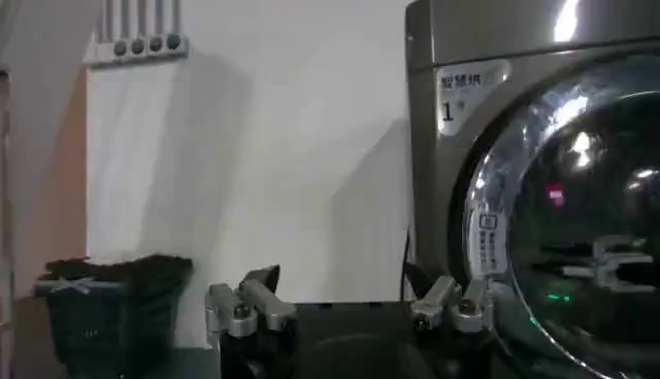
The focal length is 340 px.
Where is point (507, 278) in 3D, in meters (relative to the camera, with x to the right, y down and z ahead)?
(0.307, 0.147, 0.588)

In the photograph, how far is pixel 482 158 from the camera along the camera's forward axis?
1.982 feet

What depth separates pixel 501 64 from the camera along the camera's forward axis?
613 mm

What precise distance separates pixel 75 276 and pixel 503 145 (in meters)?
1.527

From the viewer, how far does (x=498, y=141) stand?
0.594 metres

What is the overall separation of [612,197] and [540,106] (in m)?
0.222

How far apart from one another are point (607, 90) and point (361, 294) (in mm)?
1148

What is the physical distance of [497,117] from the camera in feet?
2.006

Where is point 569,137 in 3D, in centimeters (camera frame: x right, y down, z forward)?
(41.7, -9.9, 58.9)

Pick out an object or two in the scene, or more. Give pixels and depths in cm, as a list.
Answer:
- dryer door [485, 207]: 59.7 cm

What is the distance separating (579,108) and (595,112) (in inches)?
1.08

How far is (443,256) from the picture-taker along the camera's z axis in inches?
25.00

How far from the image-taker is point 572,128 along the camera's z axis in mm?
582

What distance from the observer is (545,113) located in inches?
22.90

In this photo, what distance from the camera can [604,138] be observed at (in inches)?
23.28
